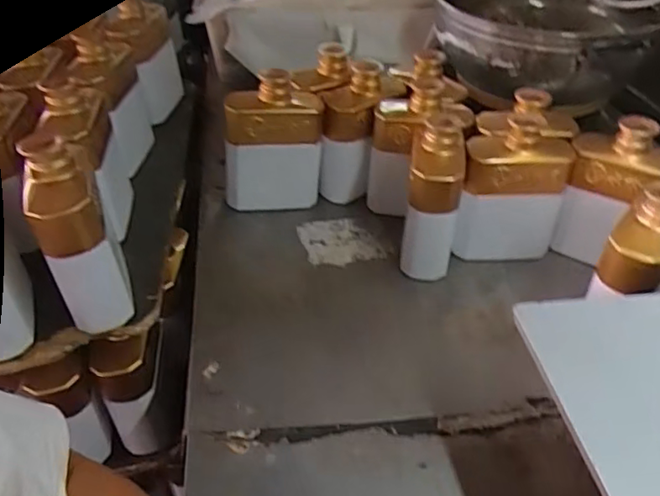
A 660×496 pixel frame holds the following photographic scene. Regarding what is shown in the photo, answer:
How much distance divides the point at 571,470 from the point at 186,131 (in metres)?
0.756

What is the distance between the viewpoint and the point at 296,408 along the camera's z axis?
1.747ft

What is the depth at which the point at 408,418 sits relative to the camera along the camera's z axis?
52.8 cm

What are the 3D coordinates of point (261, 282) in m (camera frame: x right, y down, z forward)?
(-0.076, 0.038, 0.668)

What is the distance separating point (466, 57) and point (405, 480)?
0.564m

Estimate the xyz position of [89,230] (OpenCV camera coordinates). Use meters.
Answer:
(-0.212, -0.015, 0.534)

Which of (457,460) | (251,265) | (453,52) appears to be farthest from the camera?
(453,52)

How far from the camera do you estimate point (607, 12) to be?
2.719 ft

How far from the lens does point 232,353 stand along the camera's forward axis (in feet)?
1.898

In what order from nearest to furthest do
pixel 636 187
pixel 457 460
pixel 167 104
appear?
pixel 457 460
pixel 636 187
pixel 167 104

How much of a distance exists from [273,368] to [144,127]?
0.458 m

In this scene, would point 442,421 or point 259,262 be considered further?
point 259,262

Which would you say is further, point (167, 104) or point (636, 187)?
point (167, 104)

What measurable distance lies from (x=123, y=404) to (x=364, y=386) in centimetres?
25.6

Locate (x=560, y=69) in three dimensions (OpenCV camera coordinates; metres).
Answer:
(0.293, -0.226, 0.769)

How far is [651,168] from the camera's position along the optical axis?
1.943 feet

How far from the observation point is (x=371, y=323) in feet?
2.026

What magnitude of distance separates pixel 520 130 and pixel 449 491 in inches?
13.81

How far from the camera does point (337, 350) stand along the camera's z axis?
0.591 metres

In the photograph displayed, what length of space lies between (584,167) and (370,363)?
0.984 feet

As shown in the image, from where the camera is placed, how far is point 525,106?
25.90 inches

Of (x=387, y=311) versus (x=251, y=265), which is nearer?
(x=387, y=311)

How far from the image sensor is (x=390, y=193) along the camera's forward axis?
0.766m
